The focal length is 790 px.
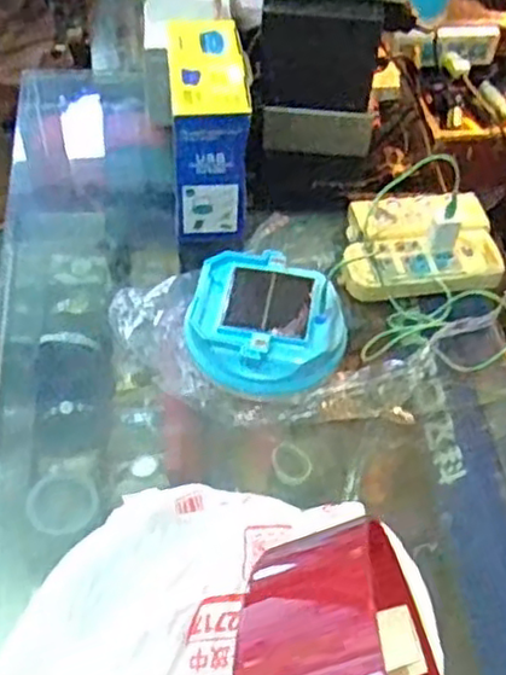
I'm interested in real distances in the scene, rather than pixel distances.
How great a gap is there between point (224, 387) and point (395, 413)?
189 mm

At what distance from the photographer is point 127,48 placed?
4.325 ft

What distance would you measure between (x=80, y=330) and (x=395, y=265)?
0.43 m

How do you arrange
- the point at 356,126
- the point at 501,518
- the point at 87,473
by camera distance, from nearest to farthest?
the point at 501,518 < the point at 87,473 < the point at 356,126

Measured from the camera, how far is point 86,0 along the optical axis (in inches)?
56.10

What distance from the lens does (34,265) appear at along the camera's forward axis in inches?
45.04

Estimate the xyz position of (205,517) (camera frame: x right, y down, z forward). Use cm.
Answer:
(-4.5, 17.2, 74.3)

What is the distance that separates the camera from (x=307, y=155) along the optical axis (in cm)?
111.0

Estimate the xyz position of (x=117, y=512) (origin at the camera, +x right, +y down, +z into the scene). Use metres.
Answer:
(-0.127, 0.165, 0.740)

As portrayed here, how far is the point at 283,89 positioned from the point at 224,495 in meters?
0.57

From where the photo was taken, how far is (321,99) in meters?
1.07

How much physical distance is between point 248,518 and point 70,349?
1.369 ft

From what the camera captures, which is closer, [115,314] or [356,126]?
[115,314]

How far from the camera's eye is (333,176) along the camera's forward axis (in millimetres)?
1123

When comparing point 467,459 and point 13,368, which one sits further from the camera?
point 13,368

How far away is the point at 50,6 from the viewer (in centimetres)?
145.1

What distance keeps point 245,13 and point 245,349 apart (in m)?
0.60

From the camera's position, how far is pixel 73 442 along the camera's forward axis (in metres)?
1.01

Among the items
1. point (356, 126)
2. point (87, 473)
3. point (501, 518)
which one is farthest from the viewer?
point (356, 126)

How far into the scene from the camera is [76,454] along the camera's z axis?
3.286 ft

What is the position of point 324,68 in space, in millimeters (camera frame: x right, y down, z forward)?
(94, -352, 1048)

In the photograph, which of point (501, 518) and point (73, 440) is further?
point (73, 440)

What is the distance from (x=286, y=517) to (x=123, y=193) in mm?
626
